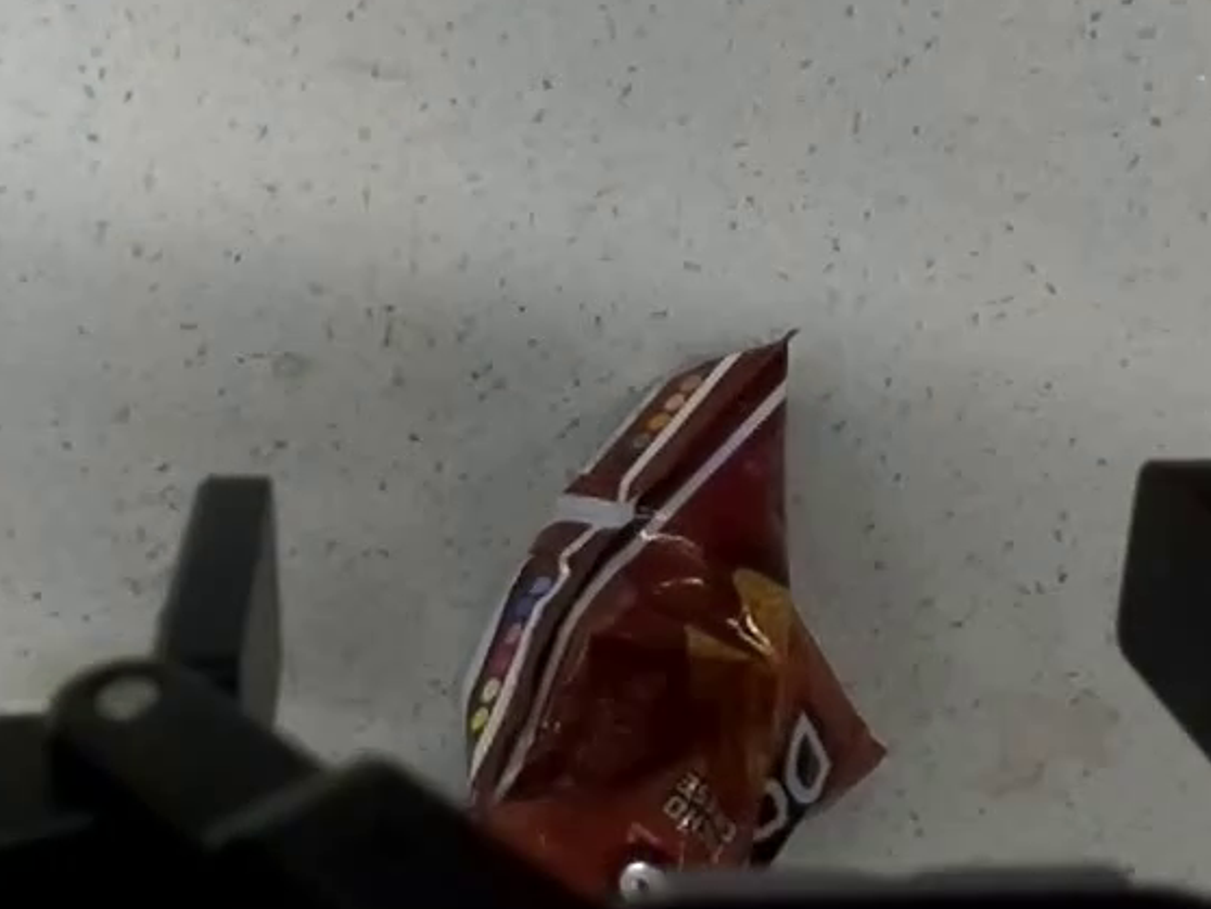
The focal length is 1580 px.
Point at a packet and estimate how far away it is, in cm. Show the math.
Location: (658, 673)
Edge pixels: (471, 668), (792, 594)
Apparent size = √((792 - 471)² + (668 - 594)²) = 329 px
Actual size ≈ 7.0 cm
Distance = focal length · actual size / apparent size = 1580 · 7.0 / 329 = 33.6 cm
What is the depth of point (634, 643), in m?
0.322
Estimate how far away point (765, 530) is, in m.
0.345
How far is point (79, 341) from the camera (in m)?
0.361
